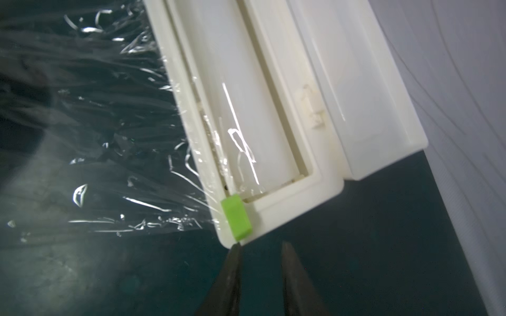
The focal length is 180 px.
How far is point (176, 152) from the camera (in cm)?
17.7
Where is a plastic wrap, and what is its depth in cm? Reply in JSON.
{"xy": [99, 171], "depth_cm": 15.7}
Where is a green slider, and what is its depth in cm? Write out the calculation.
Position in the image: (232, 205)
Opposite edges: (228, 221), (246, 213)
Size in the image = sqrt((246 - 228)^2 + (221 - 213)^2) = 20 px
Physical size ≈ 1.1 cm
Depth = focal length * physical size / size in the image = 180 * 1.1 / 20 = 9.9 cm
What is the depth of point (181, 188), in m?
0.173
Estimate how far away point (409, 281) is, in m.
0.241
